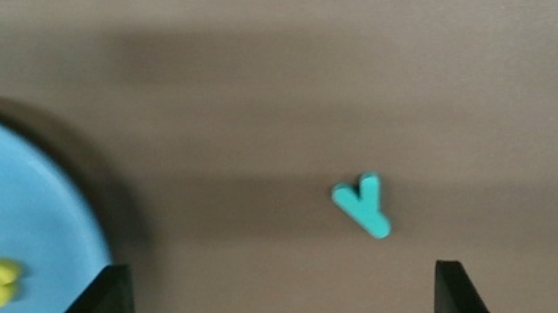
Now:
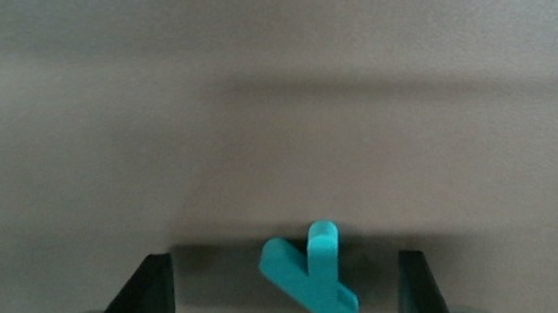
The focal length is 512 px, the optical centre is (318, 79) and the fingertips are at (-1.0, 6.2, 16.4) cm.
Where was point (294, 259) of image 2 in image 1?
[352, 193]
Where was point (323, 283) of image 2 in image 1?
[369, 208]
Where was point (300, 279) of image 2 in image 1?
[355, 203]
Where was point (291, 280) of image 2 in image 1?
[350, 205]
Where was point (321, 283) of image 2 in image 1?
[368, 208]
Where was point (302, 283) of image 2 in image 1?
[355, 206]
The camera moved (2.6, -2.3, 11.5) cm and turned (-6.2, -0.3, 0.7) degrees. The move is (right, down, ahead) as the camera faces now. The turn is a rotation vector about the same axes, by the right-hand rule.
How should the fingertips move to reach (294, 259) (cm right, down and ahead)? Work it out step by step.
Same point in image 1: (352, 193)
Lens distortion: small
Without the rotation = (352, 193) rotated by (6.2, 0.3, -0.7) degrees = (355, 136)
Parallax in y = 136 − 259 = -123 px
Pixels from centre = 136 − 79 = 57 px
Depth = (focal length × move down − pixels from centre × move ahead) ÷ parallax = (512 × (-2.3) − 57 × 11.5) ÷ (-123) = (-1177.6 − 655.5) ÷ (-123) = -1833.1 ÷ (-123) = 14.9 cm
Right of the camera = (x − centre x) × depth ÷ focal length = (294 − 318) × 14.9 ÷ 512 = -0.7 cm
Down from the camera = (y − centre y) × depth ÷ focal length = (259 − 79) × 14.9 ÷ 512 = 5.2 cm
From the fingertips = (right, down, depth) − fingertips = (-0.7, 5.2, 14.9) − (-1.0, 6.2, 16.4) = (0.3, -1.0, -1.5) cm
Would the fingertips close on that exact spot? maybe
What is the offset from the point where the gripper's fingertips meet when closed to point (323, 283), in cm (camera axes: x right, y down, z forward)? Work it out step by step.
Same point in image 1: (369, 208)
Lens distortion: small
Without the rotation = (369, 208) rotated by (6.2, 0.3, -0.7) degrees = (372, 150)
Parallax in y = 150 − 283 = -133 px
Pixels from centre = 150 − 79 = 71 px
Depth = (focal length × move down − pixels from centre × move ahead) ÷ parallax = (512 × (-2.3) − 71 × 11.5) ÷ (-133) = (-1177.6 − 816.5) ÷ (-133) = -1994.1 ÷ (-133) = 15.0 cm
Right of the camera = (x − centre x) × depth ÷ focal length = (323 − 318) × 15.0 ÷ 512 = 0.1 cm
Down from the camera = (y − centre y) × depth ÷ focal length = (283 − 79) × 15.0 ÷ 512 = 6.0 cm
From the fingertips = (right, down, depth) − fingertips = (0.1, 6.0, 15.0) − (-1.0, 6.2, 16.4) = (1.1, -0.2, -1.4) cm
Would the fingertips close on that exact spot? yes
